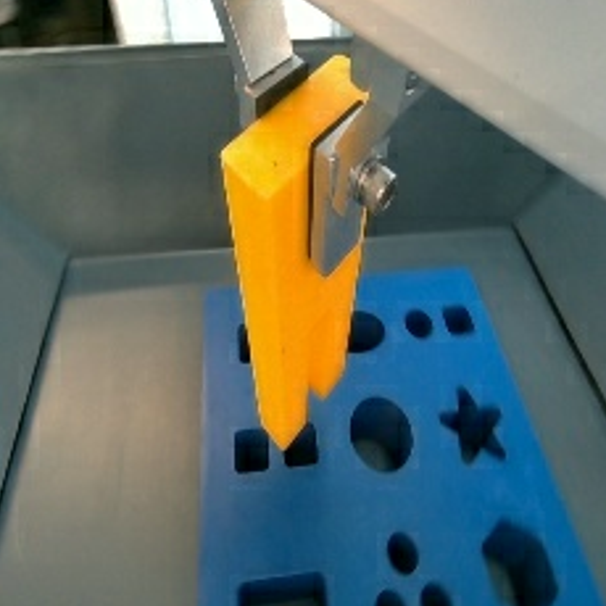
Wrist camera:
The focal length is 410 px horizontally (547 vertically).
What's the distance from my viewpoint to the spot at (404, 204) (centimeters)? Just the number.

44

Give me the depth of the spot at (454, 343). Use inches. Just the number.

13

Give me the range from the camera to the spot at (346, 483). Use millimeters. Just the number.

267

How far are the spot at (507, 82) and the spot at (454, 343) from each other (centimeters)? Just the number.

28

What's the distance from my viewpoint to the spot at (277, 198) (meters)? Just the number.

0.13

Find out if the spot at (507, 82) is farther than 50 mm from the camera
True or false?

True

